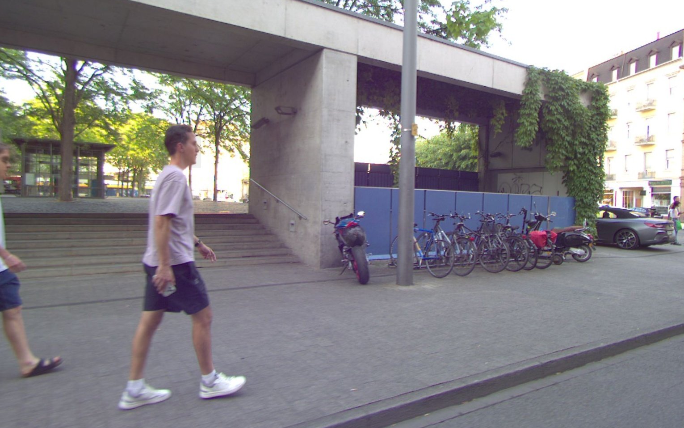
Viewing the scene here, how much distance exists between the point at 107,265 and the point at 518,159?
13.2m

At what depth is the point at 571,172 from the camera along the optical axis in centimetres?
1352

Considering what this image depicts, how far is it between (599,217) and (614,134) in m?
49.7

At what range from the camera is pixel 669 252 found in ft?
44.4

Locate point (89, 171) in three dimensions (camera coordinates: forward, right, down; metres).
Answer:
(37.95, -21.93, -3.54)

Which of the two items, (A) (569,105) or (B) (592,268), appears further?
(A) (569,105)

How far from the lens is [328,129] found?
28.4ft

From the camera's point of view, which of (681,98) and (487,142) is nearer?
(487,142)

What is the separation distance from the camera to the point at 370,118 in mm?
25222

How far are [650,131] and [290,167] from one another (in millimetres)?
56673

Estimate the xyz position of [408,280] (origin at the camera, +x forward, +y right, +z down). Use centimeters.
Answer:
(737, 111, 106)

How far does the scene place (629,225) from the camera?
1493cm

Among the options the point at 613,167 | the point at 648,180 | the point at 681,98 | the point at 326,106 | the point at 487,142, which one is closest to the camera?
the point at 326,106

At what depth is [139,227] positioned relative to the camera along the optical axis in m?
2.78

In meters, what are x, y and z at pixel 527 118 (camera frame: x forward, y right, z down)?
(12.05, 5.08, -2.52)

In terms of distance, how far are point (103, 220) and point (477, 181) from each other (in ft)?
41.6

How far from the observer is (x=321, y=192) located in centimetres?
867

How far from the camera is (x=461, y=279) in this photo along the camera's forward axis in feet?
25.2

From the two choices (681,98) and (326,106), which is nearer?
(326,106)

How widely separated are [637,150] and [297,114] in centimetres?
5753

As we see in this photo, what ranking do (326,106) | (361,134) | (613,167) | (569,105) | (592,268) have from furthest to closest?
(613,167) > (569,105) > (361,134) > (592,268) > (326,106)

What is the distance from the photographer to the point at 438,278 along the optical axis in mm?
7684

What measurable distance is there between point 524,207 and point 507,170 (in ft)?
13.1
